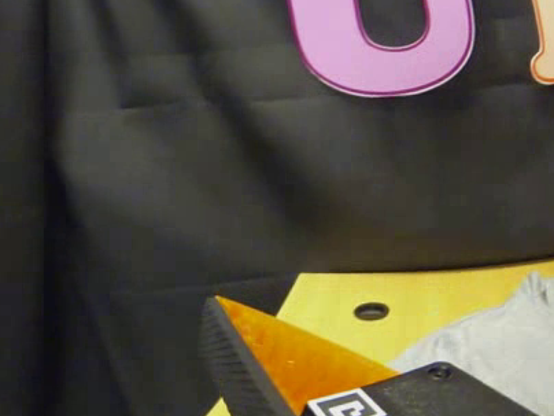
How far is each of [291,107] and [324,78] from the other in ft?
0.23

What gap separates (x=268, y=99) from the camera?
0.65m

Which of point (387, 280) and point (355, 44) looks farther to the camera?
point (387, 280)

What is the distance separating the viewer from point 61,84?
612 mm

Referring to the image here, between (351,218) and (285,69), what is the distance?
0.28m

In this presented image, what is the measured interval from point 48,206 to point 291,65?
1.514 feet

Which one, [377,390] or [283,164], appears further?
[283,164]

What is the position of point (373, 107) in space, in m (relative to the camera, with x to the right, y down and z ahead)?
(0.152, -0.156, 0.637)

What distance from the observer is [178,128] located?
67.1cm

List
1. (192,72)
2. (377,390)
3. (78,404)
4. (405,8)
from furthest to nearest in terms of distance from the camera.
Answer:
(78,404) → (192,72) → (405,8) → (377,390)

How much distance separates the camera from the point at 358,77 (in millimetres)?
621

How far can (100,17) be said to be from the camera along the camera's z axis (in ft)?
1.96

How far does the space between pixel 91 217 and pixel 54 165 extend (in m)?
0.12

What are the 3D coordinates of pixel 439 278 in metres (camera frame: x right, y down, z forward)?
(0.281, 0.140, 0.695)

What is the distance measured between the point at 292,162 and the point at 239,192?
10.3cm

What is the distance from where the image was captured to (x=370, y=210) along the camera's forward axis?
70.5cm

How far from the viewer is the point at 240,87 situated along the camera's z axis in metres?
0.65

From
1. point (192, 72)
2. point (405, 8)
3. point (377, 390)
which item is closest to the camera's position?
point (377, 390)

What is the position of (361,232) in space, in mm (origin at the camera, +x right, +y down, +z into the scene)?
(142, 50, 724)

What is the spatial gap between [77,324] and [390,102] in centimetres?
66.4

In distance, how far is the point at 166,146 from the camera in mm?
675

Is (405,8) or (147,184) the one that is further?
(147,184)

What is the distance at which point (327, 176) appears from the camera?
68.9 cm
